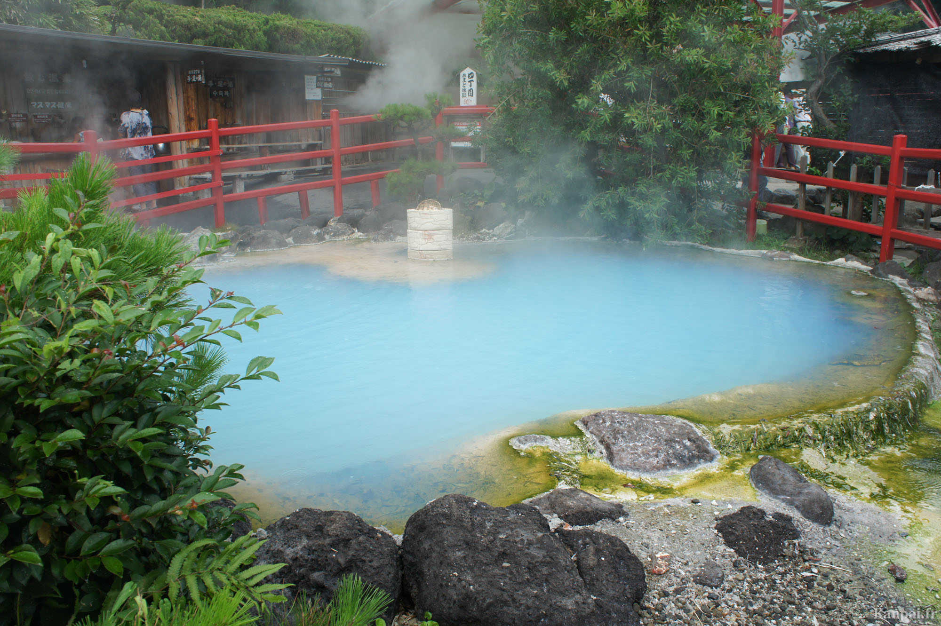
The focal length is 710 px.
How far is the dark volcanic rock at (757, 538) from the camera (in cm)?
325.4
